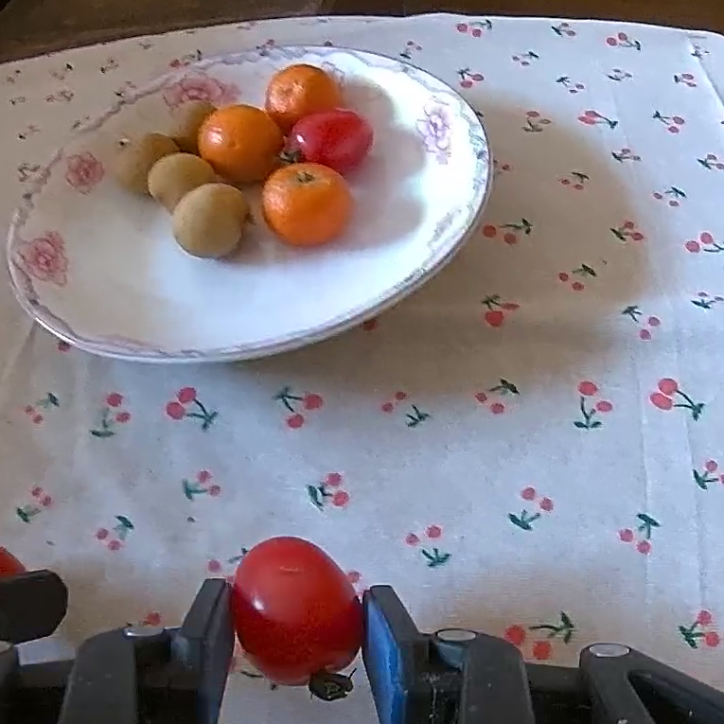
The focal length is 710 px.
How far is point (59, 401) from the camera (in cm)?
25.1
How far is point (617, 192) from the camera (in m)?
0.255
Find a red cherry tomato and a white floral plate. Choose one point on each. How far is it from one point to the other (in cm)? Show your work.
Red cherry tomato: pixel (299, 622), depth ≈ 13.4 cm
White floral plate: pixel (99, 272), depth ≈ 26.6 cm
Offset across the image ≈ 12.7 cm
Depth offset = 26.6 - 13.4 = 13.2 cm
Distance = √(offset across the image² + depth offset²) = √(12.7² + 13.2²) = 18.3 cm
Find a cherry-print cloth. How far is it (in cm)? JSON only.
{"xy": [636, 425], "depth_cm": 20.5}
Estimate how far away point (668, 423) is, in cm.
20.3
